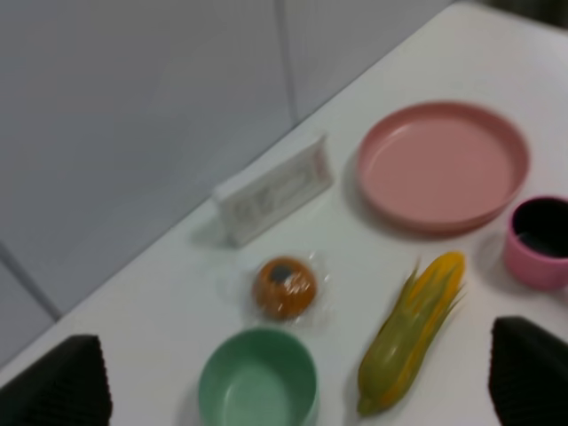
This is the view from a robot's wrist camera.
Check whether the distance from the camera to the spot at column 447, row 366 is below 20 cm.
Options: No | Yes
No
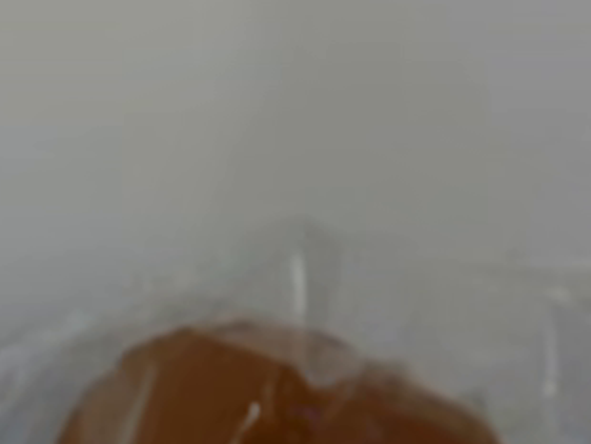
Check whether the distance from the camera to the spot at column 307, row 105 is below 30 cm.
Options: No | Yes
Yes
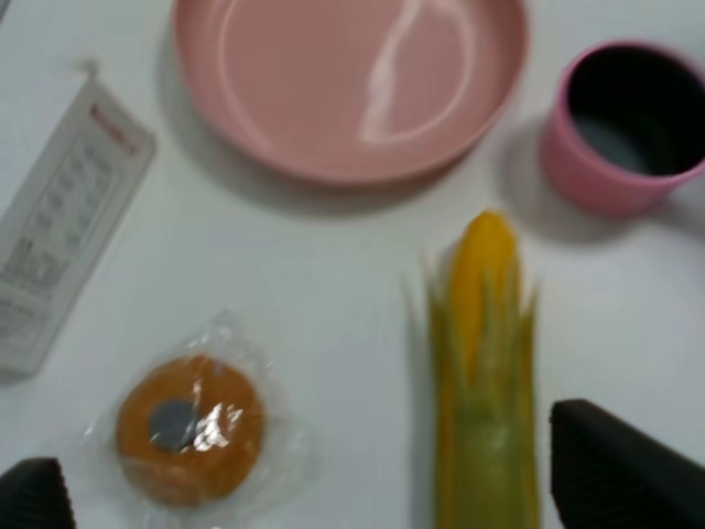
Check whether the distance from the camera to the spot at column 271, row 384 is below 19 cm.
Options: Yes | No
No
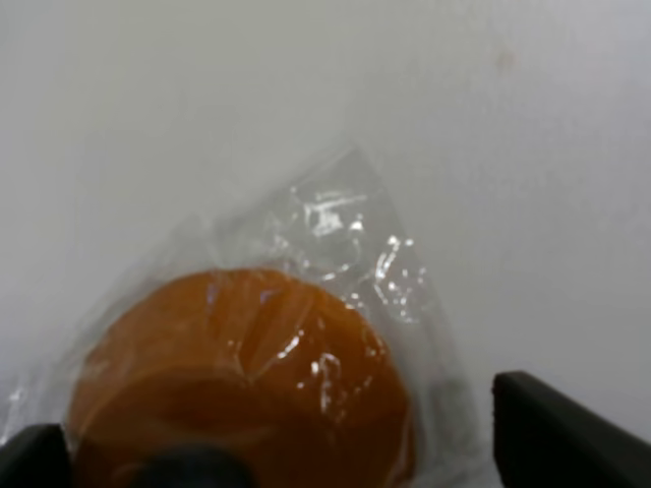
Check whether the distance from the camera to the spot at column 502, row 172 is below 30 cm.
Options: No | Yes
Yes
